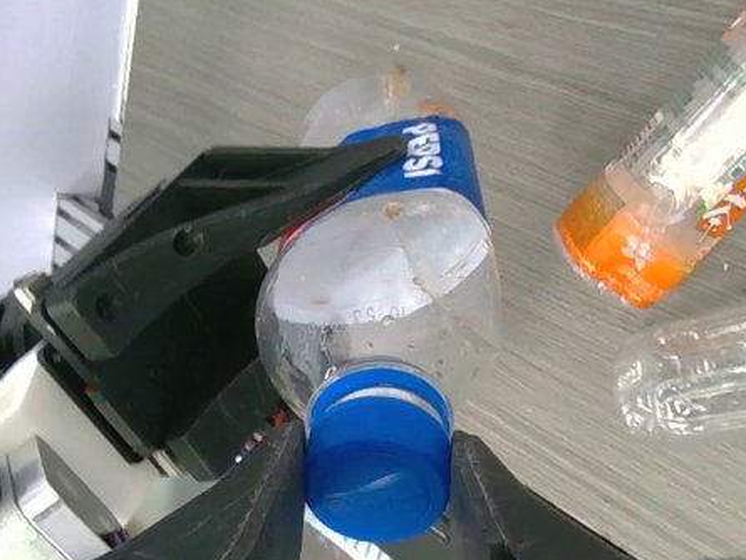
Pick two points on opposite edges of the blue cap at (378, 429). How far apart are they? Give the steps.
Actual span ~ 3.8 cm
Edge pixels: (378, 359), (378, 542)
Apparent span = 542 - 359 = 183 px
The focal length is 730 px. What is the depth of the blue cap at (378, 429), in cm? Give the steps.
Depth = focal length * actual span / apparent span = 730 * 3.8 / 183 = 15.2 cm
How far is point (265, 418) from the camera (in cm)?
24.7
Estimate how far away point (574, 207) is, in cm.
34.3
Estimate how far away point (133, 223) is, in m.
0.233
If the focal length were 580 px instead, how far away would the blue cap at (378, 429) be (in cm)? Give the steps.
Depth = focal length * actual span / apparent span = 580 * 3.8 / 183 = 12.0 cm
